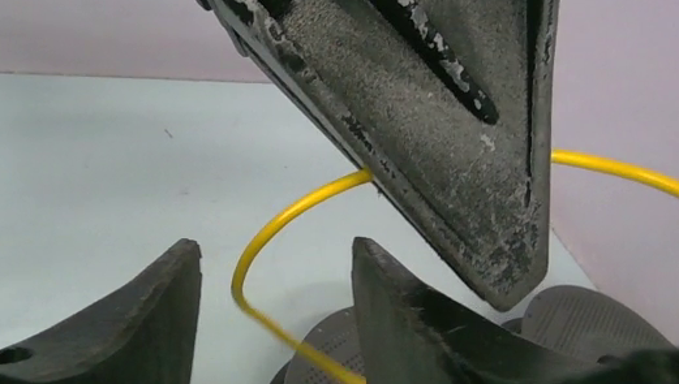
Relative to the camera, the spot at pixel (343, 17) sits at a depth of 10.0 cm.
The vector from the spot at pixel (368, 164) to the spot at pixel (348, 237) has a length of 48.4 cm.
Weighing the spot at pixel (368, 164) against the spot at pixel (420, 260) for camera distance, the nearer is the spot at pixel (368, 164).
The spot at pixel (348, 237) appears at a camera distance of 58.3 cm.
